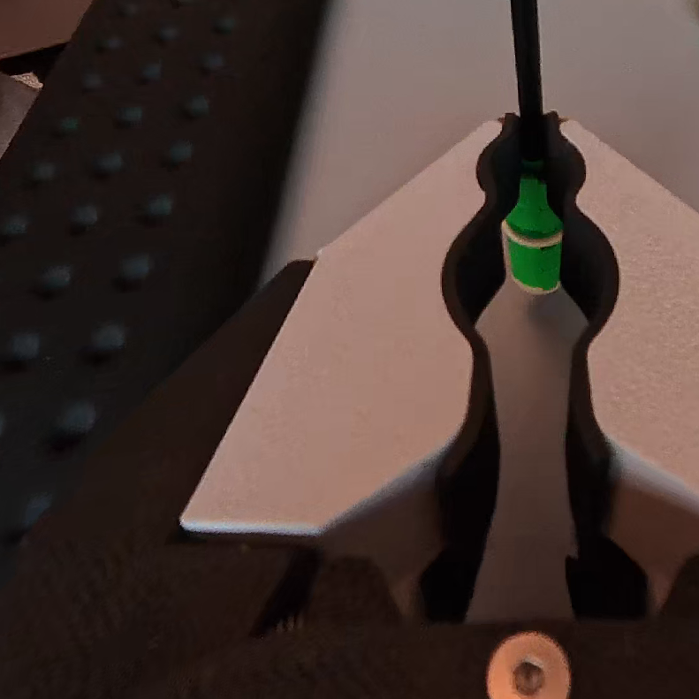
* **estimated depth of pixel (75, 533):** 0.077 meters
* **pixel (79, 100) or pixel (591, 436) nearer camera:** pixel (591, 436)
* **pixel (102, 311) camera range:** 0.217 meters
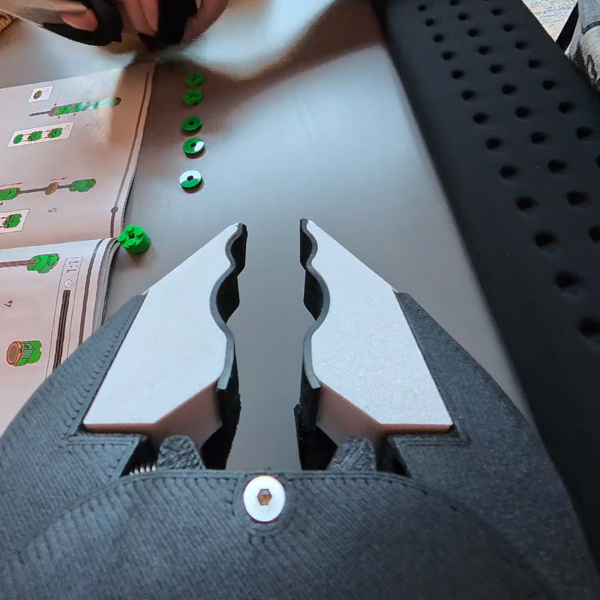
* **estimated depth of pixel (419, 327):** 0.088 meters
* **pixel (201, 463) or pixel (361, 26) nearer camera:** pixel (201, 463)
* **pixel (292, 356) camera range:** 0.180 meters
